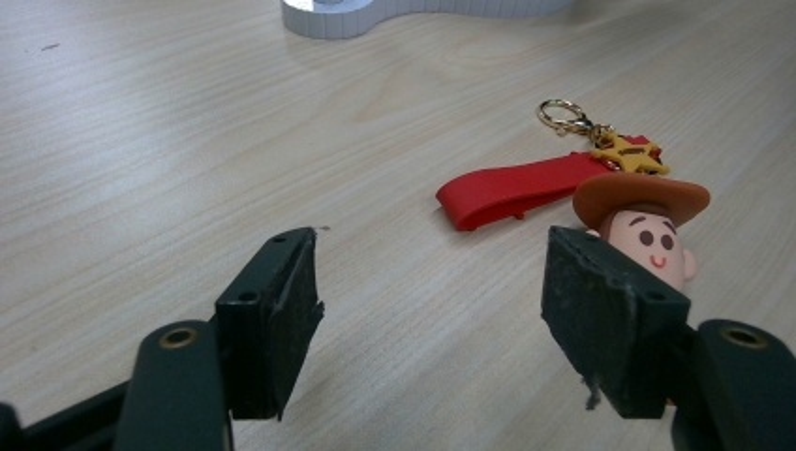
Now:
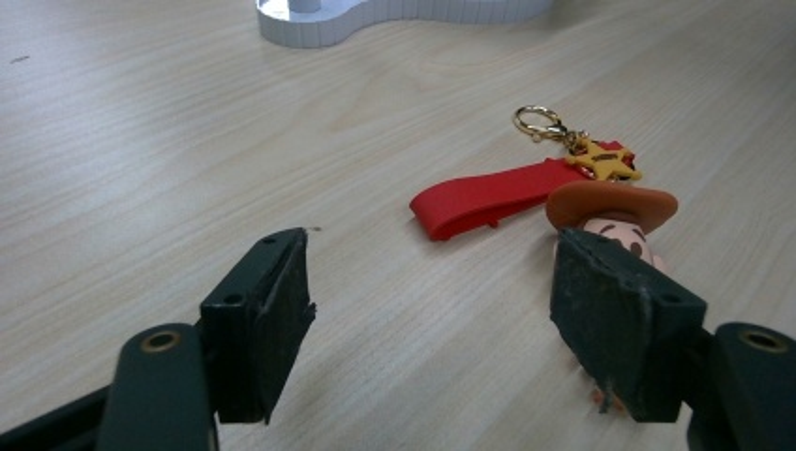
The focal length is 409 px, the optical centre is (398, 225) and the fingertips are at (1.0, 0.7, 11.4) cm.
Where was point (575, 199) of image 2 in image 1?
[603, 192]
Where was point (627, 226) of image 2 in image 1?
[658, 218]
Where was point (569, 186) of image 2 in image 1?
[597, 179]
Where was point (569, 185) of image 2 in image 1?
[596, 177]
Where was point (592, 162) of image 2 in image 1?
[618, 156]
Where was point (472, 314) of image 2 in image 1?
[498, 304]
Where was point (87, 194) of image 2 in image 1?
[117, 178]
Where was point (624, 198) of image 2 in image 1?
[654, 190]
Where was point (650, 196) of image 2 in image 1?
[681, 188]
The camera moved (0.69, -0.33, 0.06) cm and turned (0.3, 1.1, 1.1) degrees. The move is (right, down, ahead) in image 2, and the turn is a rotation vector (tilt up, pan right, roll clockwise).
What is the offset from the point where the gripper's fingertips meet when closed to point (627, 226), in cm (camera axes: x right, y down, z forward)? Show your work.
Same point in image 1: (658, 218)
Lens distortion: small
Without the rotation = (658, 218) rotated by (-0.3, -1.1, -1.1) degrees = (647, 215)
Disparity in x = 647 - 627 = 20 px
Pixels from centre = 647 - 398 = 249 px
Depth = (focal length * move right - pixels from centre * move ahead) / disparity = (409 * 0.69 - 249 * 0.06) / 20 = (282.21 - 14.94) / 20 = 267.27 / 20 = 13.4 cm
Right of the camera = (x - centre x) * depth / focal length = (627 - 398) * 13.4 / 409 = 7.5 cm
Down from the camera = (y - centre y) * depth / focal length = (226 - 225) * 13.4 / 409 = 0.0 cm
Offset = (right, down, depth) - fingertips = (7.5, 0.0, 13.4) - (1.0, 0.7, 11.4) = (6.5, -0.7, 2.0) cm
Between the fingers? no
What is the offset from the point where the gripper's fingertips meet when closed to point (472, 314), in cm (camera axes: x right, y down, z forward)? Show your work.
Same point in image 1: (498, 304)
Lens distortion: small
Without the rotation = (498, 304) rotated by (-0.3, -1.1, -1.1) degrees = (491, 304)
Disparity in x = 491 - 472 = 19 px
Pixels from centre = 491 - 398 = 93 px
Depth = (focal length * move right - pixels from centre * move ahead) / disparity = (409 * 0.69 - 93 * 0.06) / 19 = (282.21 - 5.58) / 19 = 276.63 / 19 = 14.6 cm
Right of the camera = (x - centre x) * depth / focal length = (472 - 398) * 14.6 / 409 = 2.6 cm
Down from the camera = (y - centre y) * depth / focal length = (314 - 225) * 14.6 / 409 = 3.2 cm
Offset = (right, down, depth) - fingertips = (2.6, 3.2, 14.6) - (1.0, 0.7, 11.4) = (1.6, 2.5, 3.2) cm
Between the fingers? no
